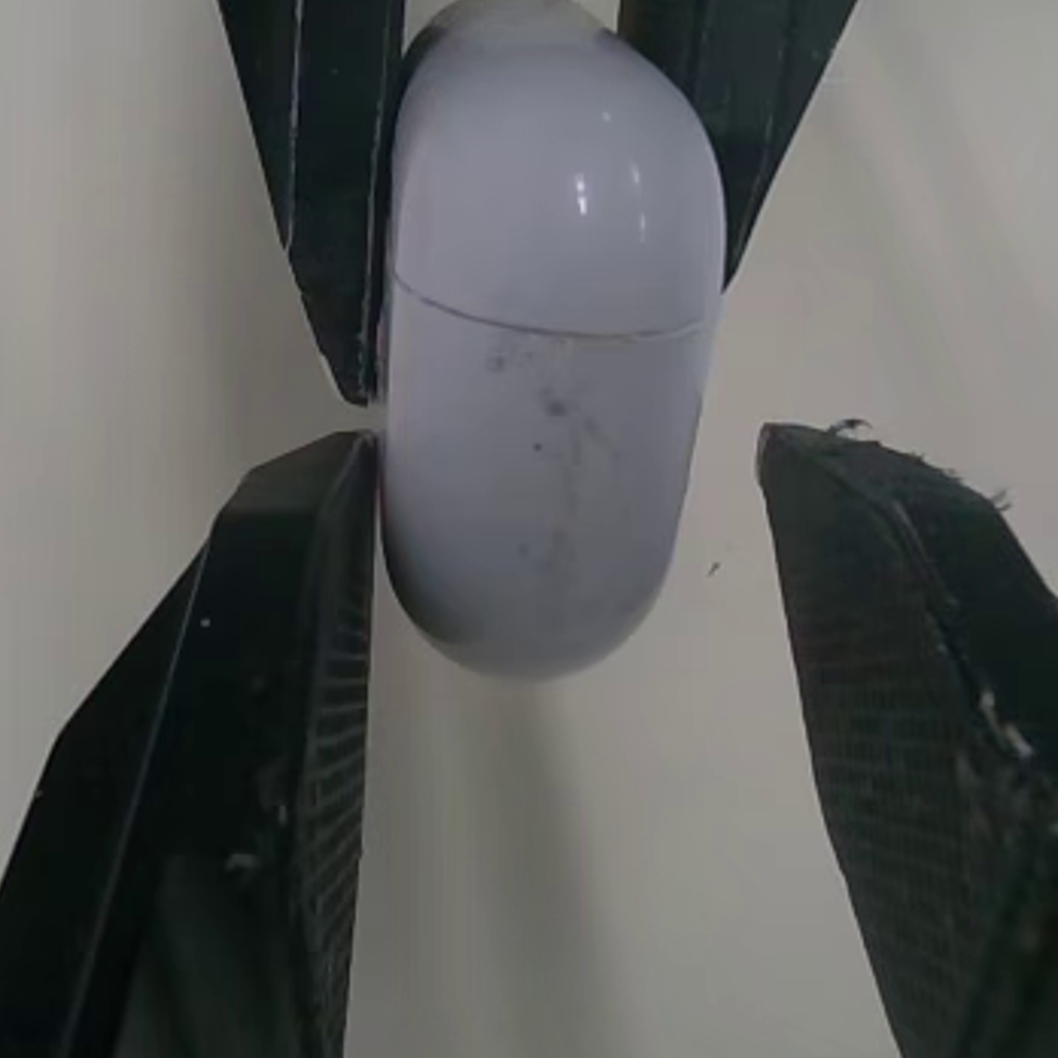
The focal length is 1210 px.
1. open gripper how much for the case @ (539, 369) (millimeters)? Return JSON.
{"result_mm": 22}
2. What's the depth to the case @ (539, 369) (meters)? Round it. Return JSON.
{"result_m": 0.08}
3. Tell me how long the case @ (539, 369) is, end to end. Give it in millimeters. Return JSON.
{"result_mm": 49}
